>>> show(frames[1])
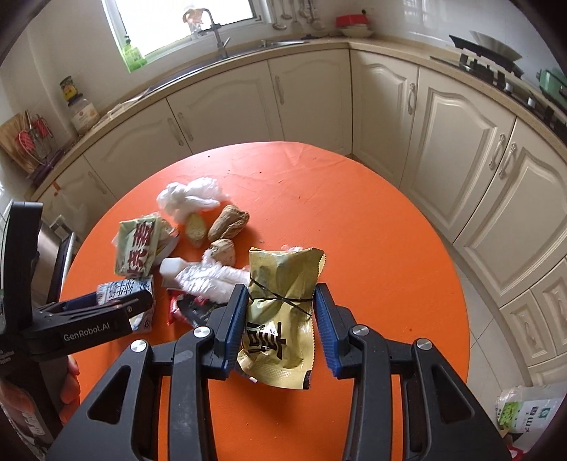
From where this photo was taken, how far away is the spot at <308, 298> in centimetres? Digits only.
10.8

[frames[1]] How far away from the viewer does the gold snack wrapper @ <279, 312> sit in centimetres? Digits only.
10.3

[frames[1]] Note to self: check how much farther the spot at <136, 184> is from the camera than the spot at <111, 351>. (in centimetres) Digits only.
66.9

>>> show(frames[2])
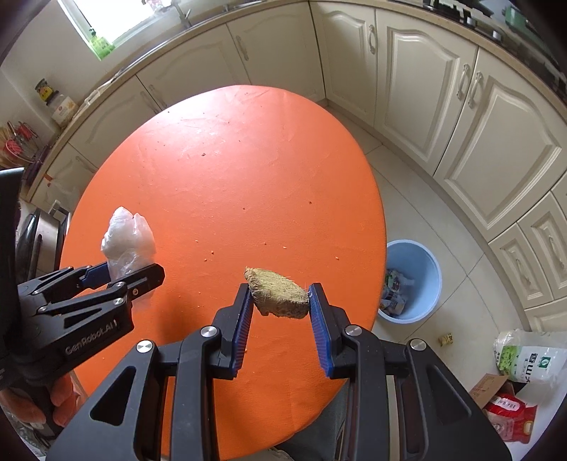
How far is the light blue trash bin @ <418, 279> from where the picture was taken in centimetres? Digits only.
63.9

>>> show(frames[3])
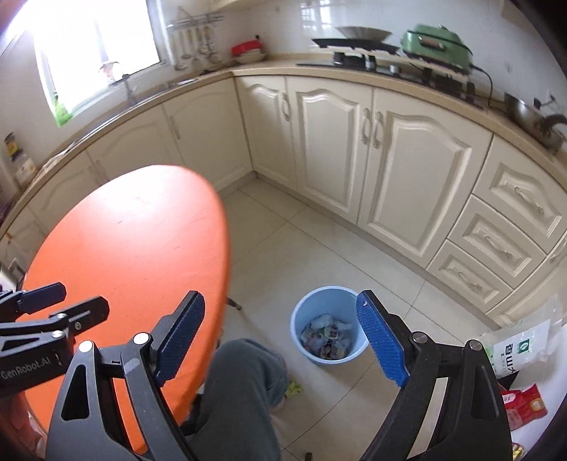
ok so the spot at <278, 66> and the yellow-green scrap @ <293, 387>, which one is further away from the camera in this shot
spot at <278, 66>

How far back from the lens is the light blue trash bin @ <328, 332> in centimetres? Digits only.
74.9

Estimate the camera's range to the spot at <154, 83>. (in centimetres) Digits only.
105.1

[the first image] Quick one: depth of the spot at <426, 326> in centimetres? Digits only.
13.6

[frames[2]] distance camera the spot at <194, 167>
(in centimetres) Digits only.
24.8

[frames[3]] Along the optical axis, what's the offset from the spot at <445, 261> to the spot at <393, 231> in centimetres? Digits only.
17.1

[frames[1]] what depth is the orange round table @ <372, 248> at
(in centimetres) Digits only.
18.9

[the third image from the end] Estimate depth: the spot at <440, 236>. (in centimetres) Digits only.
84.4

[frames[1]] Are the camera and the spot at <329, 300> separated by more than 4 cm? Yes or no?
yes

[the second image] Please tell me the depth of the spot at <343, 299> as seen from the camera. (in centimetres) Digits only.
15.0

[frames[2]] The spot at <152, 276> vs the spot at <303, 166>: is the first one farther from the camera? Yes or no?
no

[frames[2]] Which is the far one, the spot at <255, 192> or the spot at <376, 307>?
spot at <255, 192>

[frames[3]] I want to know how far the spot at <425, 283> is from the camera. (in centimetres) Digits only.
85.4

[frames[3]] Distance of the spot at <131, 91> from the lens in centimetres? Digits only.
92.2

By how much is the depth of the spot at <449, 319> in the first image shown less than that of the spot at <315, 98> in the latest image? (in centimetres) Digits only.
61.0

